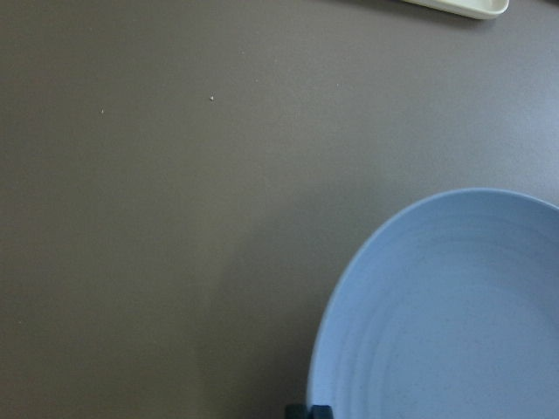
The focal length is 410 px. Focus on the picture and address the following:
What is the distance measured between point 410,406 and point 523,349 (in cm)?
7.4

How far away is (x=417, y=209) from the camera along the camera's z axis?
0.676 ft

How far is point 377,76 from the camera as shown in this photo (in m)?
0.312

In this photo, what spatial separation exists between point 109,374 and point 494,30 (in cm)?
41.3

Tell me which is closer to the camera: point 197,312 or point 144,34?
point 197,312

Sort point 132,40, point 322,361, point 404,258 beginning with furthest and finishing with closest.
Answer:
point 132,40, point 404,258, point 322,361

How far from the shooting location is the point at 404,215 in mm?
203

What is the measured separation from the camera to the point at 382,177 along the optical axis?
11.07 inches

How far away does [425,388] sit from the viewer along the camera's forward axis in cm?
20.4

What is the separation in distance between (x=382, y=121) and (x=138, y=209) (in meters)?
0.181

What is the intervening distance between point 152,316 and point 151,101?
0.130 meters

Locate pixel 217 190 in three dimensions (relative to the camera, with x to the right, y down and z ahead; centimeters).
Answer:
(-3.8, -1.3, 24.4)

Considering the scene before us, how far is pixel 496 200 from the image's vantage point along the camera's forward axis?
0.218 m

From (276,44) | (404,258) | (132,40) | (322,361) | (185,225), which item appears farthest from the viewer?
(276,44)

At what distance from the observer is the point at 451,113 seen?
321mm

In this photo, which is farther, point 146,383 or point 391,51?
point 391,51

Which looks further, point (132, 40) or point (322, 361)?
point (132, 40)

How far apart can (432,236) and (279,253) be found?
86 millimetres

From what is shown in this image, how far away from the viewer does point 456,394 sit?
0.207m

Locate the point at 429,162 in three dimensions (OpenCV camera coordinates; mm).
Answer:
(109, -36, 297)

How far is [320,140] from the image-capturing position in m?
0.277

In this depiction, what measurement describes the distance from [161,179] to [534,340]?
0.748 ft

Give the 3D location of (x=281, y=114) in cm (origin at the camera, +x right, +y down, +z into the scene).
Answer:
(0.1, -6.6, 27.5)
